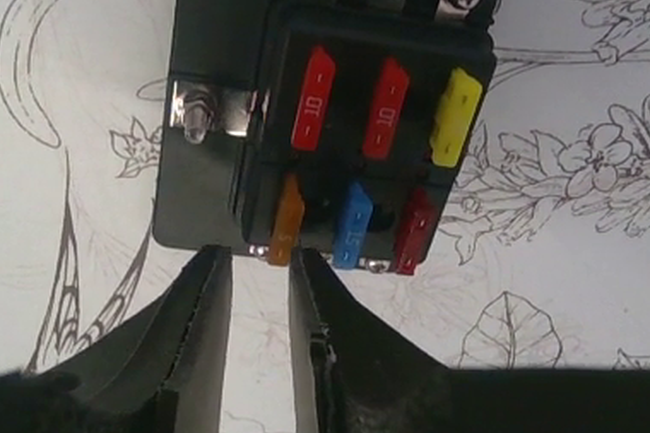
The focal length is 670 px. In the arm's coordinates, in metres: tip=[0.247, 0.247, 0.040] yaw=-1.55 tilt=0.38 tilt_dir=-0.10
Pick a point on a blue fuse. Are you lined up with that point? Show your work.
Blue fuse: at (356, 213)
Going straight down, the gripper lands at: (242, 236)
Offset right in the picture ≈ 0.025 m
Offset up in the picture ≈ 0.009 m
Picture right, in the arm's axes = (cos(yaw), sin(yaw)) = (cos(-1.55), sin(-1.55)) = (0.021, -1.000)
Picture up, in the arm's axes = (-sin(yaw), cos(yaw)) = (1.000, 0.021)
Move = offset right * picture right + offset up * picture up = 0.025 * (0.021, -1.000) + 0.009 * (1.000, 0.021) = (0.010, -0.025) m
Target = tip + move = (0.247, 0.247) + (0.010, -0.025) = (0.257, 0.222) m
Length of the move = sqrt(0.010^2 + (-0.025)^2) = 0.027 m
Lined up (within 0.02 m)? 0.027 >= 0.02, so no
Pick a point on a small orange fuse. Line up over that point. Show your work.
Small orange fuse: at (291, 207)
Going straight down, the gripper lands at: (242, 236)
Offset right in the picture ≈ 0.010 m
Offset up in the picture ≈ 0.010 m
Picture right, in the arm's axes = (cos(yaw), sin(yaw)) = (cos(-1.55), sin(-1.55)) = (0.021, -1.000)
Picture up, in the arm's axes = (-sin(yaw), cos(yaw)) = (1.000, 0.021)
Move = offset right * picture right + offset up * picture up = 0.010 * (0.021, -1.000) + 0.010 * (1.000, 0.021) = (0.010, -0.010) m
Target = tip + move = (0.247, 0.247) + (0.010, -0.010) = (0.257, 0.237) m
Length of the move = sqrt(0.010^2 + (-0.010)^2) = 0.014 m
Lined up before moving (within 0.02 m)? 0.014 < 0.02, so yes
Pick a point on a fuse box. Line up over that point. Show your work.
Fuse box: at (334, 59)
Going straight down, the gripper lands at: (242, 236)
Offset right in the picture ≈ 0.019 m
Offset up in the picture ≈ 0.044 m
Picture right, in the arm's axes = (cos(yaw), sin(yaw)) = (cos(-1.55), sin(-1.55)) = (0.021, -1.000)
Picture up, in the arm's axes = (-sin(yaw), cos(yaw)) = (1.000, 0.021)
Move = offset right * picture right + offset up * picture up = 0.019 * (0.021, -1.000) + 0.044 * (1.000, 0.021) = (0.044, -0.018) m
Target = tip + move = (0.247, 0.247) + (0.044, -0.018) = (0.291, 0.229) m
Length of the move = sqrt(0.044^2 + (-0.018)^2) = 0.048 m
Lined up before moving (within 0.02 m)? 0.048 >= 0.02, so no
